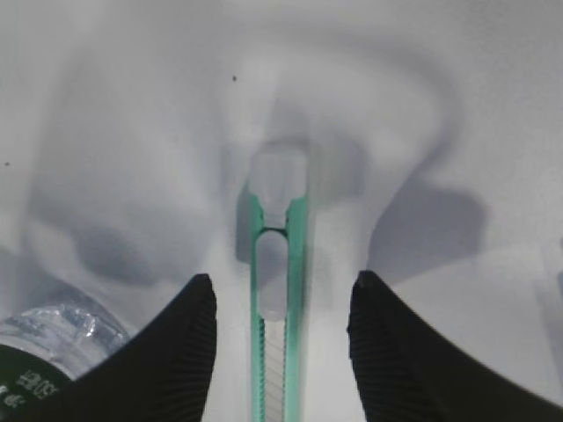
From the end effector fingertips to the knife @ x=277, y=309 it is 1 cm.
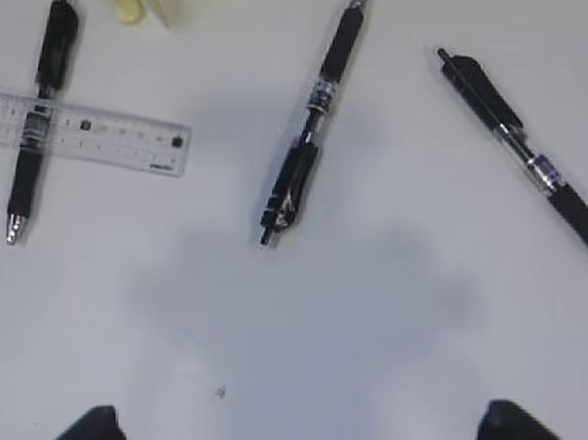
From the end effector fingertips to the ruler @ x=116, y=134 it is 29 cm.
